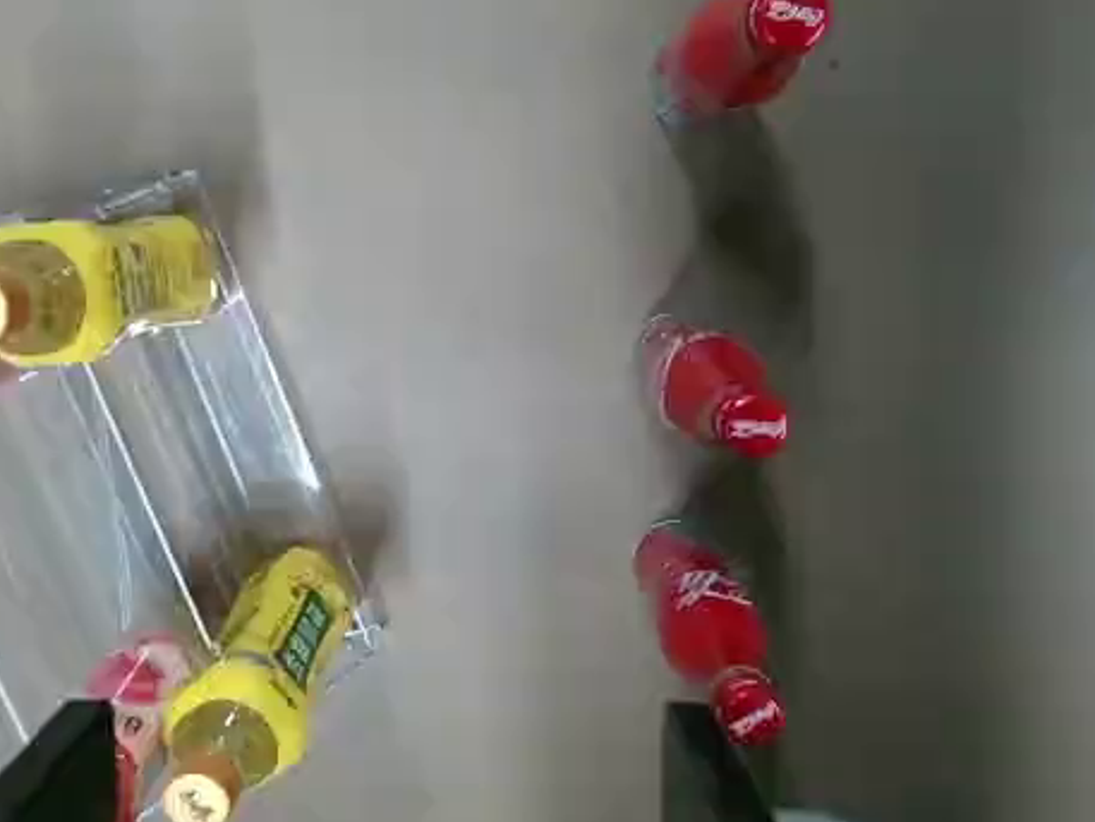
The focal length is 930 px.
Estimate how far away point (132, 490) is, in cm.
59.5
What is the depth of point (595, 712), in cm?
60.9
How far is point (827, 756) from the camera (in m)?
0.60
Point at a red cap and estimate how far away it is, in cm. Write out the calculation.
Position in the image: (789, 10)
Endpoints: (751, 15), (827, 15)
Size in the image = 827 - 751 = 76 px
Actual size ~ 2.7 cm
Depth = focal length * actual size / size in the image = 930 * 2.7 / 76 = 33.0 cm
